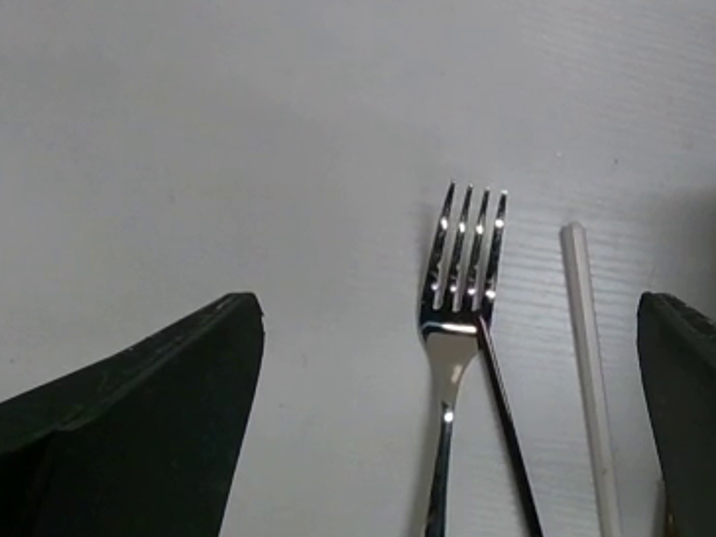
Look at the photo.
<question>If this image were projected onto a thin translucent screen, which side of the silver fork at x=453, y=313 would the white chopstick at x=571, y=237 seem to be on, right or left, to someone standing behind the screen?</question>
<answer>left</answer>
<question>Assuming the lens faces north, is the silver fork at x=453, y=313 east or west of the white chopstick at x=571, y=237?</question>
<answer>west</answer>
